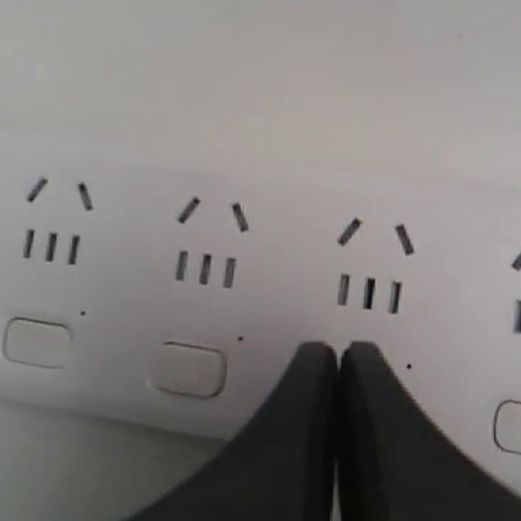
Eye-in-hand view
Operator: Is the gap between the fingertips and the power strip smaller than 0.1 metres?
A: No B: Yes
Robot: B: Yes
